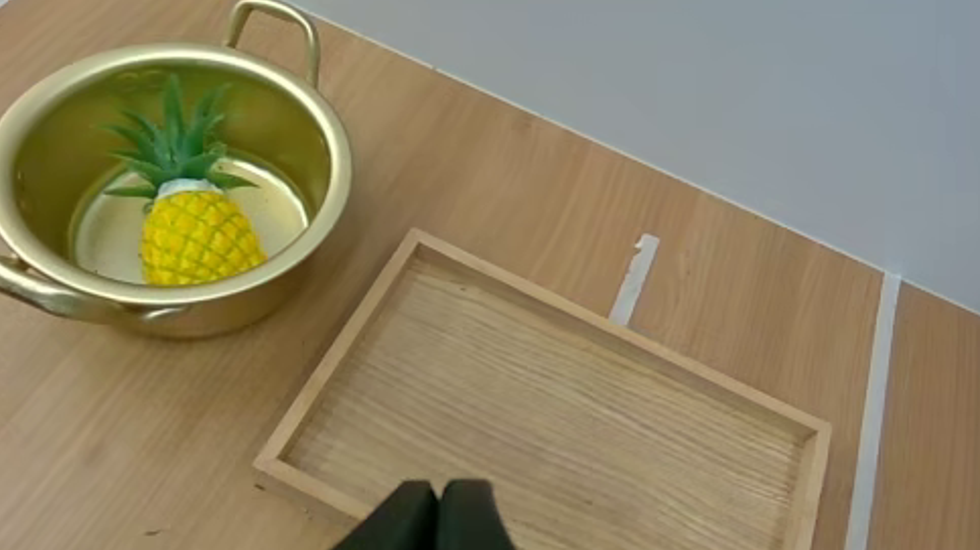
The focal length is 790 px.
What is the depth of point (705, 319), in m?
0.48
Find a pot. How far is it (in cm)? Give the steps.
Location: (51, 165)
Edge pixels: (110, 51), (214, 333)
Apparent size = √((214 - 110)² + (333 - 51)²) = 301 px
Real size ≈ 15.8 cm
Distance from the camera = focal length · real size / apparent size = 790 · 15.8 / 301 = 41.5 cm
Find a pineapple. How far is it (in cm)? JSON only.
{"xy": [195, 236], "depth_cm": 37.4}
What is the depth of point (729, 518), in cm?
40.8
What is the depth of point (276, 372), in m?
0.41
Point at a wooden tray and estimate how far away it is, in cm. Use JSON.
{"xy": [656, 484], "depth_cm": 40.9}
